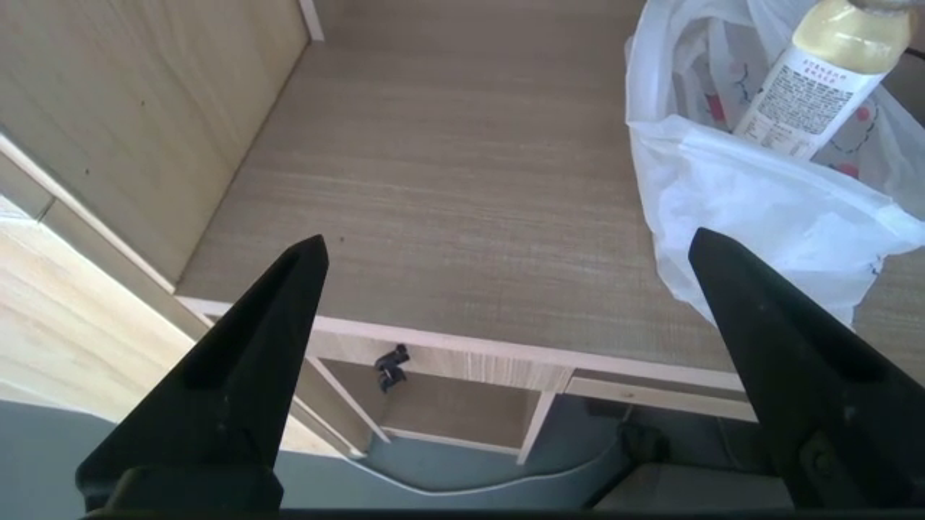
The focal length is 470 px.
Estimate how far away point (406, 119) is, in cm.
47.0
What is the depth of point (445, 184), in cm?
42.5
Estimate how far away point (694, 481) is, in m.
0.961
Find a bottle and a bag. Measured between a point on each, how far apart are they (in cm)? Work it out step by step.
Bottle: at (853, 35), depth: about 29.3 cm
Bag: at (817, 214), depth: about 26.6 cm
Offset in the image plane: about 12.4 cm
Depth offset = 29.3 - 26.6 = 2.7 cm
Total distance = sqrt(offset in the image plane^2 + depth offset^2) = sqrt(12.4^2 + 2.7^2) = 12.7 cm
